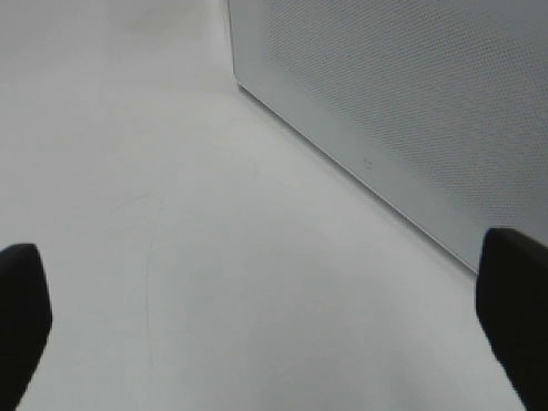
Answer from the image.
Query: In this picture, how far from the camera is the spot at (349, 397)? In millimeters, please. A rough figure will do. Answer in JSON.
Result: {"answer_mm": 368}
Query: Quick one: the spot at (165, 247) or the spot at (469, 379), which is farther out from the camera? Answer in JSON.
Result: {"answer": "spot at (165, 247)"}
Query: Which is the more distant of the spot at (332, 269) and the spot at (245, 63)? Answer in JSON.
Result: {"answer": "spot at (245, 63)"}
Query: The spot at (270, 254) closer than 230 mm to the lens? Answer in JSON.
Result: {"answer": false}
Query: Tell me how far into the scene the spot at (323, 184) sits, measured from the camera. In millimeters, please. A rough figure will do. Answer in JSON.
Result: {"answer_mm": 472}
